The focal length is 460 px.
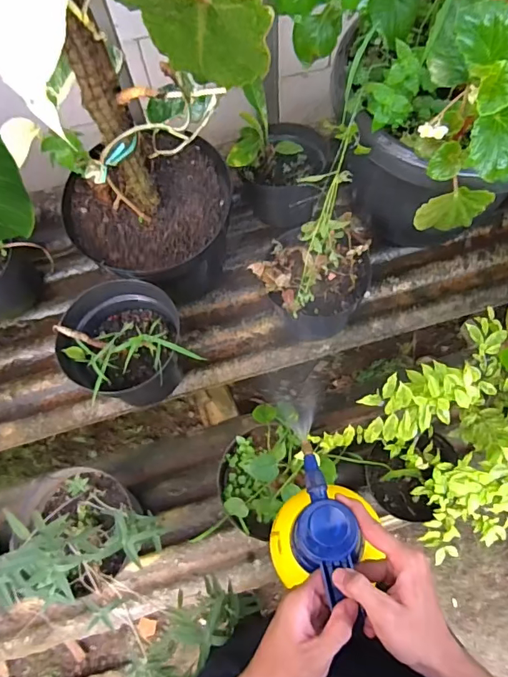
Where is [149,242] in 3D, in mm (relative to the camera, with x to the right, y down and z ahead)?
(-173, -157, 774)

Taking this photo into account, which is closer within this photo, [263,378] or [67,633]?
[67,633]

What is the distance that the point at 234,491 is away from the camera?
88.6 centimetres

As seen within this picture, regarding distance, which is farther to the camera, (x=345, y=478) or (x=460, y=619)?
(x=460, y=619)

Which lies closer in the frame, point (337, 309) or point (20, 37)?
point (20, 37)

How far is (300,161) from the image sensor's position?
3.001ft

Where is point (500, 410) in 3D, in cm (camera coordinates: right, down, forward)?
(45.0, 13.2, 80.9)

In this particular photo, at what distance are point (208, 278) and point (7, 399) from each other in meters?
0.423

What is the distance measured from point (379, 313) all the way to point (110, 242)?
1.606ft

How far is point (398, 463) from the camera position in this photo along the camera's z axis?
88.4 centimetres

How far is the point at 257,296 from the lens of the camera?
35.29 inches

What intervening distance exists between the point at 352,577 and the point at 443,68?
1.826 ft

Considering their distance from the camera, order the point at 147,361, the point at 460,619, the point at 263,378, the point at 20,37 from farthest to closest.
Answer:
the point at 263,378 → the point at 460,619 → the point at 147,361 → the point at 20,37

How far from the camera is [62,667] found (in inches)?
53.04

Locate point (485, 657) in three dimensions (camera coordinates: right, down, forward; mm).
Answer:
(679, 937, 1261)

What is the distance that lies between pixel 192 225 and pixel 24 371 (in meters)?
0.423

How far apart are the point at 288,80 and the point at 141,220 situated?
102.1 cm

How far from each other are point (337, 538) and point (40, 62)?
51.3 cm

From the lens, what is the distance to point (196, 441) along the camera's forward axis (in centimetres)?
106.6

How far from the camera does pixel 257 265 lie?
2.452 feet

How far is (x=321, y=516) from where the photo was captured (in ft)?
1.161

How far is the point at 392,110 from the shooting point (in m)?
0.587

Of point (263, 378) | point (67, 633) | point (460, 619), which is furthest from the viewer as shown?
point (263, 378)
